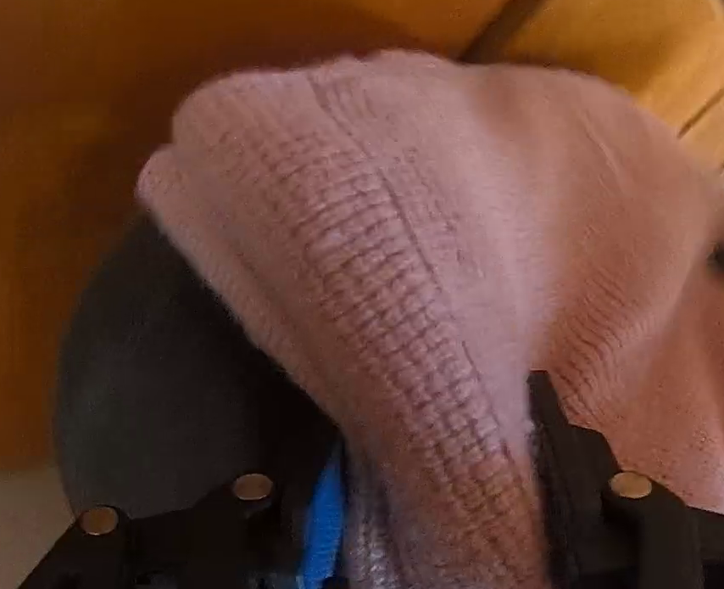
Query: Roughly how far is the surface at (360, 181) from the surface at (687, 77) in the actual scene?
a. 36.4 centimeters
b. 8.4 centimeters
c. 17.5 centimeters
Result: a. 36.4 centimeters
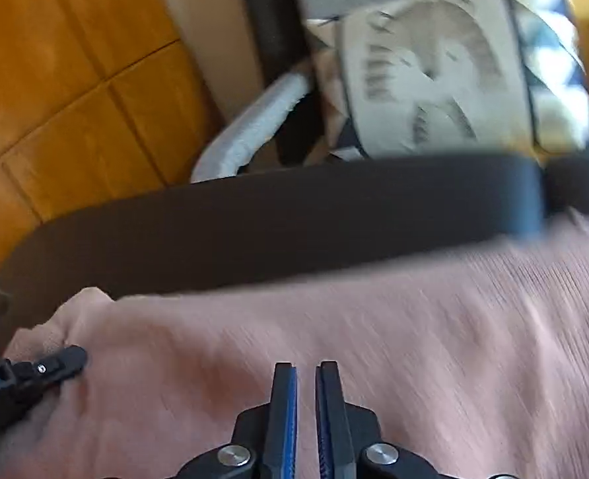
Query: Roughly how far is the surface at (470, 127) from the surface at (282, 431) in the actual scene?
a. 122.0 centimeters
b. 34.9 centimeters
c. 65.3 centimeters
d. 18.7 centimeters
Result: c. 65.3 centimeters
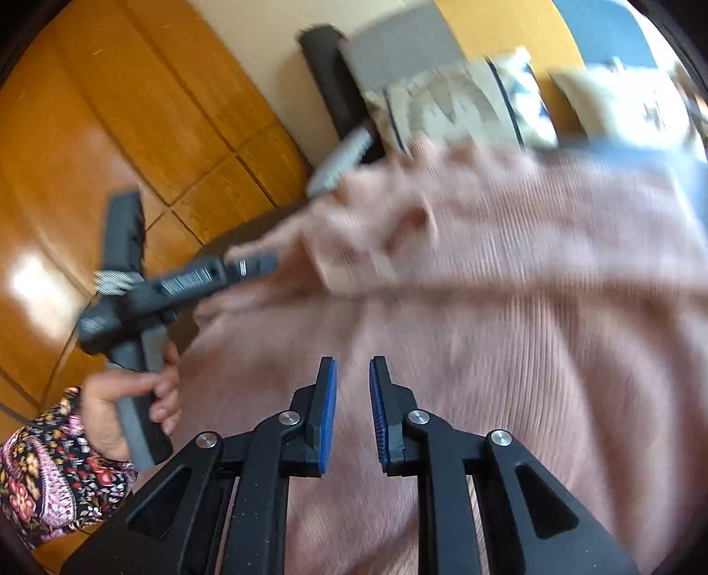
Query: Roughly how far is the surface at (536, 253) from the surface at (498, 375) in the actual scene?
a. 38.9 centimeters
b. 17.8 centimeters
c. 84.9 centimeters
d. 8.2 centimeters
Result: d. 8.2 centimeters
